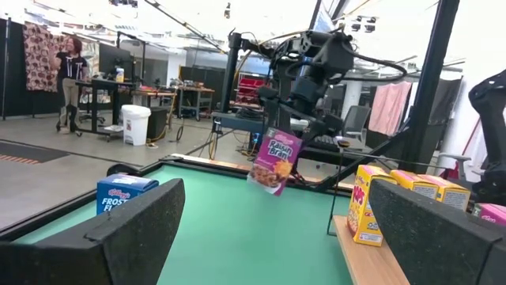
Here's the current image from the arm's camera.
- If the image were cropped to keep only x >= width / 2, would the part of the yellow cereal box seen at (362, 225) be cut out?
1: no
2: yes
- 1
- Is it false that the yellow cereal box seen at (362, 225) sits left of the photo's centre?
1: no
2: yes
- 2
